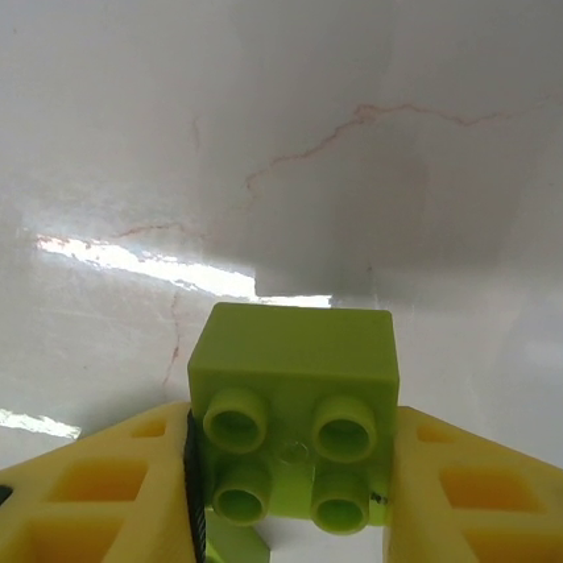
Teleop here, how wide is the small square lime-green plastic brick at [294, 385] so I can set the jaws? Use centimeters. About 3.1 cm, judging by the image.
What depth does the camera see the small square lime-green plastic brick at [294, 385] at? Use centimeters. Close to 7.7 cm.
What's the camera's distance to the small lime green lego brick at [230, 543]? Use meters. I'd estimate 0.143 m.
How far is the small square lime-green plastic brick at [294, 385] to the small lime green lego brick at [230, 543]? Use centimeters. Approximately 9.2 cm.
